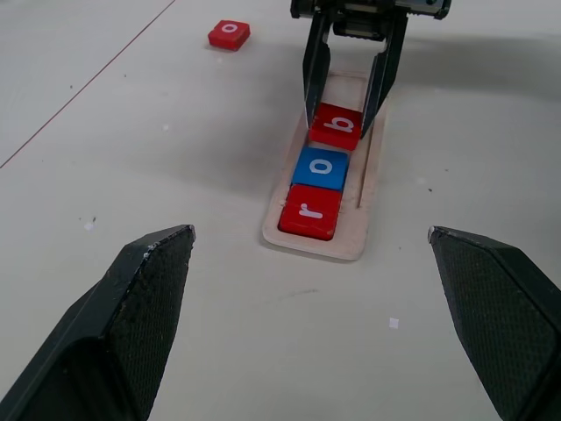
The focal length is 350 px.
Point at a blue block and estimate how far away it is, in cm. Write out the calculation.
Position in the image: (320, 167)
Edge pixels: (296, 164), (346, 172)
Size in the image = sqrt((346 - 296)^2 + (172 - 164)^2) = 51 px
Physical size ≈ 3.0 cm
Depth = focal length * physical size / size in the image = 350 * 3.0 / 51 = 20.6 cm
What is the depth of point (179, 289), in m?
0.089
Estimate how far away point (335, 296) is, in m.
0.170
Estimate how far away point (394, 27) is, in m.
0.194
